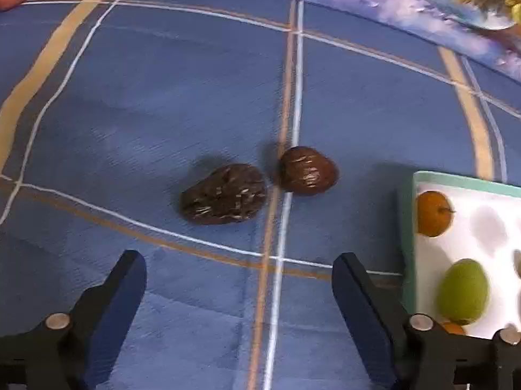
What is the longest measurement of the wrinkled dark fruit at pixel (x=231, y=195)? About 5.3 cm
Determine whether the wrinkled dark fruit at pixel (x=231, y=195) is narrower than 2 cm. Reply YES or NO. NO
